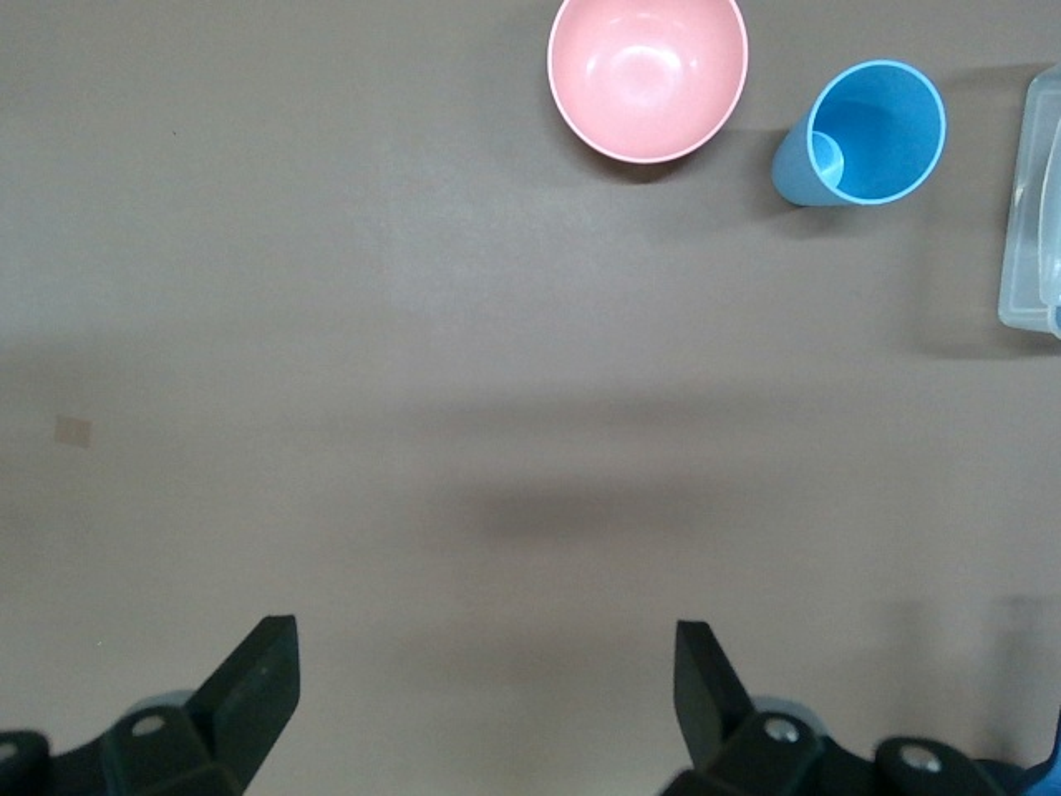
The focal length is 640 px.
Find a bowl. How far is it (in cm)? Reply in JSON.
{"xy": [647, 73], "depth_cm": 46.6}
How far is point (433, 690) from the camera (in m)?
0.565
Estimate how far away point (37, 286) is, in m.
0.519
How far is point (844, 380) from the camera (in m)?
0.513
